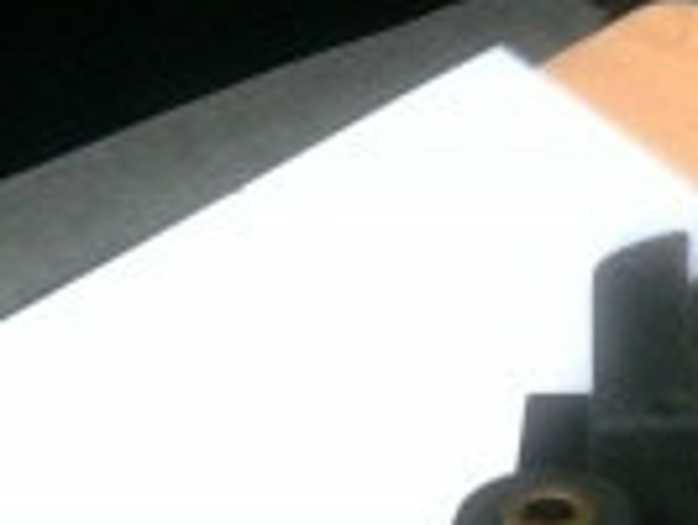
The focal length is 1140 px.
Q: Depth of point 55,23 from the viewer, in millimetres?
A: About 1108 mm
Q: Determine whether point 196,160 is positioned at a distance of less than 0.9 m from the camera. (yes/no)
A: No
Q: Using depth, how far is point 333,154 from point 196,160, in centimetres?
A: About 98.1 cm
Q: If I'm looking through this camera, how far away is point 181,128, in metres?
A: About 1.441 m
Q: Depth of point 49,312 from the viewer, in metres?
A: About 0.424 m
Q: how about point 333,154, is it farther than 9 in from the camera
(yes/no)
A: Yes
